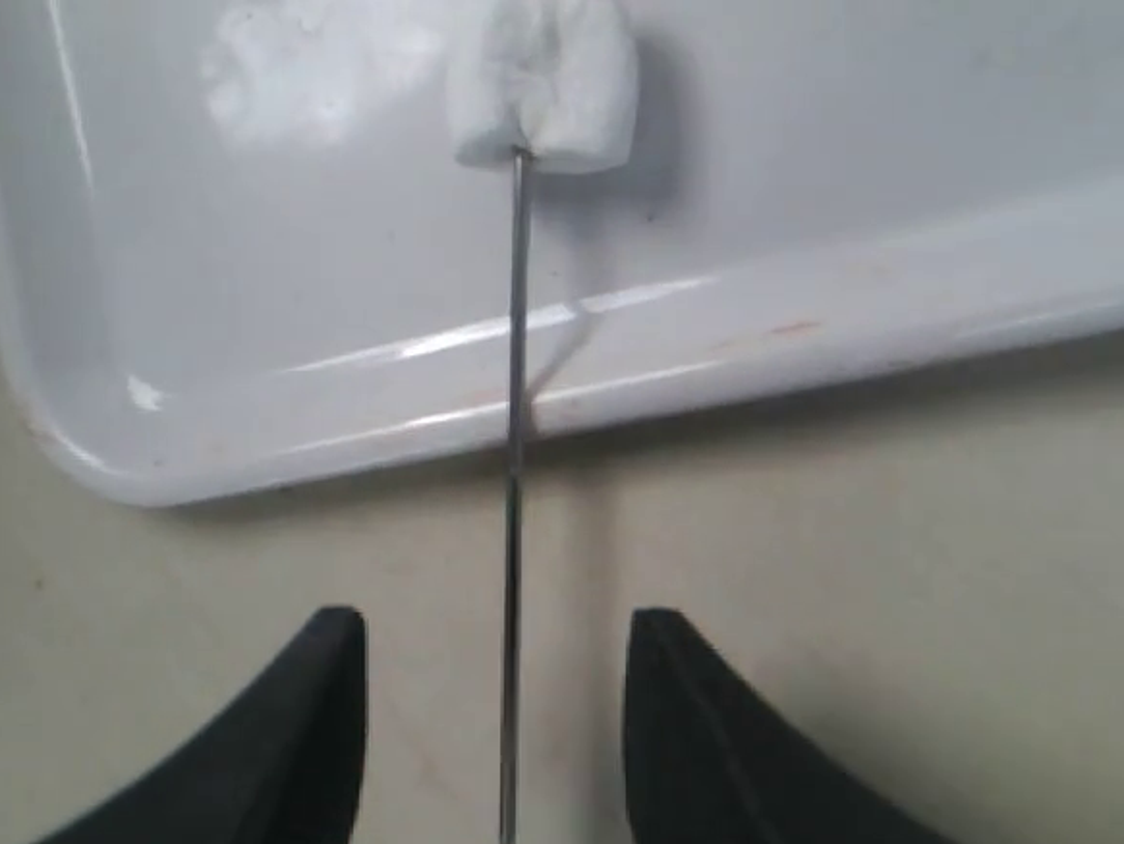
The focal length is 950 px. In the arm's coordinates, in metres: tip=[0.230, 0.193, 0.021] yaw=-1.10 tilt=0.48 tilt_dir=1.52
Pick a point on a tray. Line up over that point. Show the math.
Tray: at (64, 290)
Where the gripper would land: (583, 602)
Offset right in the image: about -0.102 m
Offset up in the image: about 0.047 m
Image right, in the arm's axes = (cos(yaw), sin(yaw)) = (cos(-1.10), sin(-1.10)) = (0.454, -0.891)
Image up, in the arm's axes = (-sin(yaw), cos(yaw)) = (0.891, 0.454)
Move = offset right * image right + offset up * image up = -0.102 * (0.454, -0.891) + 0.047 * (0.891, 0.454) = (-0.004, 0.112) m
Goal = tip + move = (0.230, 0.193) + (-0.004, 0.112) = (0.226, 0.305) m
Length of the move = sqrt((-0.004)^2 + 0.112^2) = 0.112 m
Lined up to begin with (within 0.02 m)? 0.112 >= 0.02, so no
